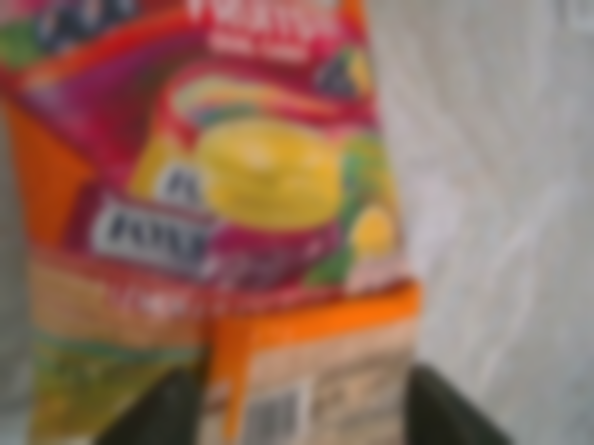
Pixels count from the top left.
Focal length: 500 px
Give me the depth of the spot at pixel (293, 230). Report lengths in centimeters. 13.7
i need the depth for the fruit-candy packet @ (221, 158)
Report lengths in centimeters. 12.3
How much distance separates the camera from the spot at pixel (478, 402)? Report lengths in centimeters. 22.7
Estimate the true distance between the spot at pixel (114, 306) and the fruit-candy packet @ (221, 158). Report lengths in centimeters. 4.3
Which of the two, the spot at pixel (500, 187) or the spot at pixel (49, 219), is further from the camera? spot at pixel (500, 187)
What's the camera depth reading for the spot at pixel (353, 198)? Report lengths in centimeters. 15.9
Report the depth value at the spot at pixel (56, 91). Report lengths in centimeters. 10.7
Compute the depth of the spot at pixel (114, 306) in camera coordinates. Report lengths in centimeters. 10.9
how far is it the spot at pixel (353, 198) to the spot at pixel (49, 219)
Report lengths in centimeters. 8.9
